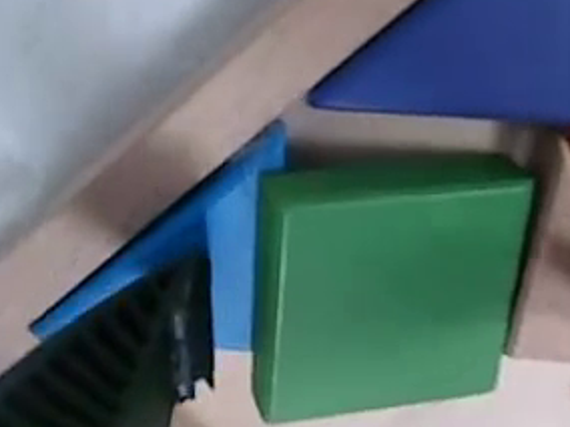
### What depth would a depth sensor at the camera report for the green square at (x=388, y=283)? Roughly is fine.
Its depth is about 5 inches.

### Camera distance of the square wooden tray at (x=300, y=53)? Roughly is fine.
It's 4 inches away.

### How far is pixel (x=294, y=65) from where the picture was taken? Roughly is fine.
It's about 4 inches away.

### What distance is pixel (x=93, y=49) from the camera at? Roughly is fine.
Somewhere near 5 inches.

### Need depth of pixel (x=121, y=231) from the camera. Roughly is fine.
About 5 inches from the camera.

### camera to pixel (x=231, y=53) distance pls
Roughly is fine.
Estimated at 4 inches.

